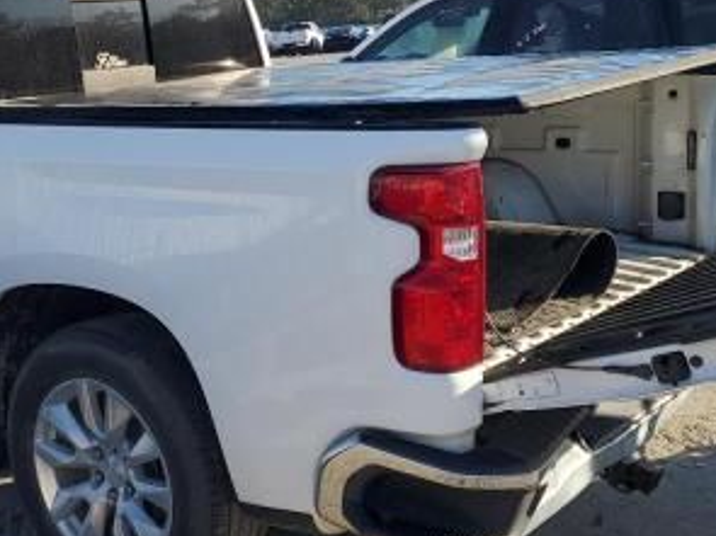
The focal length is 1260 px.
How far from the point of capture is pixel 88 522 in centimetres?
371

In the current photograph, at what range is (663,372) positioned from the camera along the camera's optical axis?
9.41 ft

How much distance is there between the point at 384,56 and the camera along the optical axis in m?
8.16

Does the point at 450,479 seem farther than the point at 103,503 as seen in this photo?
No

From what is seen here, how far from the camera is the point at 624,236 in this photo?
4.69 metres

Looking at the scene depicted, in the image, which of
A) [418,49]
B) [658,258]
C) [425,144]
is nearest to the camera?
[425,144]

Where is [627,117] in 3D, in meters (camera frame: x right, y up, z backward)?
(0.94, 0.53, -4.62)

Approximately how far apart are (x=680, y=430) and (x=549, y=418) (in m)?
2.28

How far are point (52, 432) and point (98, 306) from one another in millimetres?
406

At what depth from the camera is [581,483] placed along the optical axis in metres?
3.29

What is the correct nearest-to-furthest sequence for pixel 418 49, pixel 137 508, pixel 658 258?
pixel 137 508, pixel 658 258, pixel 418 49

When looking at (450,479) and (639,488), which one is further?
(639,488)

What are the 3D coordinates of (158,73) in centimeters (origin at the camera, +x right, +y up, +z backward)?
(-81, 79, -511)

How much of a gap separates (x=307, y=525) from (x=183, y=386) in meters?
0.50

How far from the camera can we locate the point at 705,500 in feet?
15.0

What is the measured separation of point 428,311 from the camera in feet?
9.46

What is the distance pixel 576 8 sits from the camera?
7.47 meters

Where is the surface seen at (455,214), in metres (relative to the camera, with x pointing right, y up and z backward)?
(0.21, 0.12, -2.87)

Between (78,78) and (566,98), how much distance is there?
2.19 meters

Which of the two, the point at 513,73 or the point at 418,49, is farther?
the point at 418,49

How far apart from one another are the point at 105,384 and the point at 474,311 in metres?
1.14

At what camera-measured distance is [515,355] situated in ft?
10.4

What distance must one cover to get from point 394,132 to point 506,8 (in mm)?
5069
